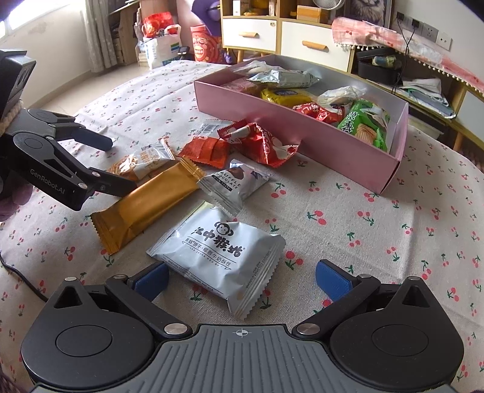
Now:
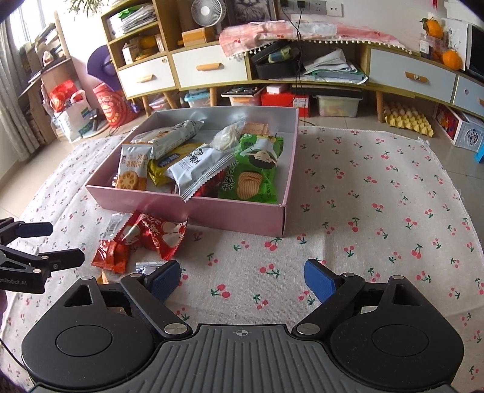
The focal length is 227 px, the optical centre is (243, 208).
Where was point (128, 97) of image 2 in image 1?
[224, 46]
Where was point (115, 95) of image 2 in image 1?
[211, 40]
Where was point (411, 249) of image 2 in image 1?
[472, 256]
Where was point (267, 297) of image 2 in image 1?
[360, 238]
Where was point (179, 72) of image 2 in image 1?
[284, 40]
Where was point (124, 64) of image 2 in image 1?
[231, 14]
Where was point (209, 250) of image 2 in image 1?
[311, 178]
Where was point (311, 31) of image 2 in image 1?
[418, 51]
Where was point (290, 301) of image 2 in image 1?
[379, 250]
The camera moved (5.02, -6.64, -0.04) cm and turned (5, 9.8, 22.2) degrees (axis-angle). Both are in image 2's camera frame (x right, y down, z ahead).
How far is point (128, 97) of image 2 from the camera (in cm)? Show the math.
Same point in image 1: (224, 46)
Lens distortion: too large to triangulate
Depth by eye: about 111.5 cm
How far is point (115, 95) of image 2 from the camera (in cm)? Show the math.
Same point in image 1: (211, 40)
Lens distortion: too large to triangulate
Depth by eye: about 118.3 cm
